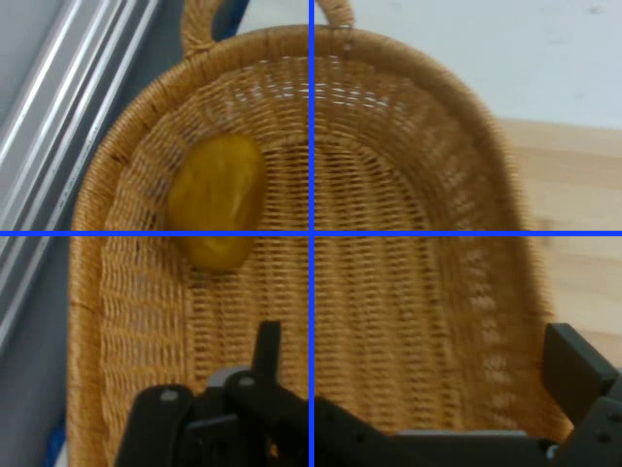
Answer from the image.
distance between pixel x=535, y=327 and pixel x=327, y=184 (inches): 6.7
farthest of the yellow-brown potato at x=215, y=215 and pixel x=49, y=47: pixel x=49, y=47
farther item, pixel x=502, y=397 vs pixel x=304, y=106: pixel x=304, y=106
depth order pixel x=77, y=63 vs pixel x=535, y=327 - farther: pixel x=77, y=63
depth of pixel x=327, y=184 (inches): 16.2
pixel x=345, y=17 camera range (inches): 14.5
